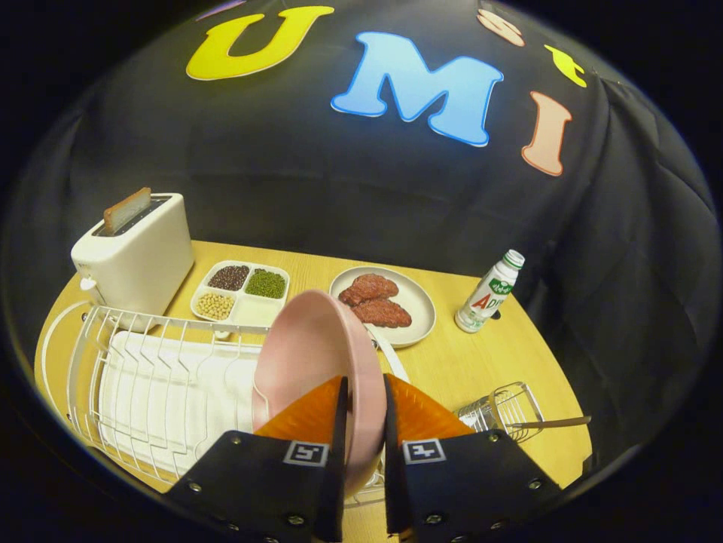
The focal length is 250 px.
Tell me the distance from the camera to the point at column 565, row 315.
Answer:
62.9 cm
Find the distance between the point at column 397, row 324 and the camera.
Answer:
42.1 cm
How far off is the point at column 565, row 315 from the point at column 365, row 289?
Answer:
73.4 cm
